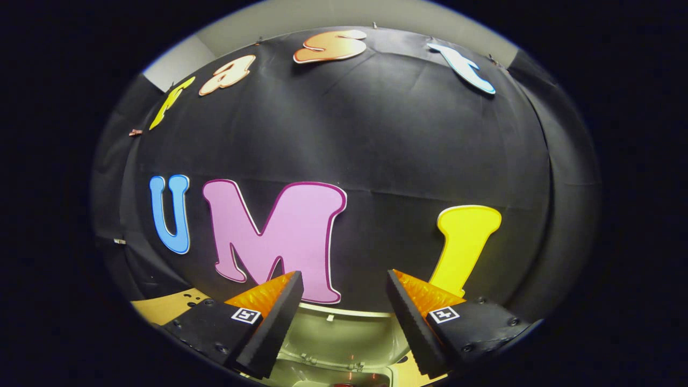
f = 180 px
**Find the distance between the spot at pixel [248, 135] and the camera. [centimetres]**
About 30.2 cm

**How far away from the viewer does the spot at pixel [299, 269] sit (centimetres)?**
About 31.2 cm

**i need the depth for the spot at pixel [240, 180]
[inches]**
About 12.2 in

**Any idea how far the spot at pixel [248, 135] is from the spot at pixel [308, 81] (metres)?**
About 0.186 m

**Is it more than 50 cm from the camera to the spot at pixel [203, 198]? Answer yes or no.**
No

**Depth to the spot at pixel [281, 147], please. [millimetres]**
About 296 mm

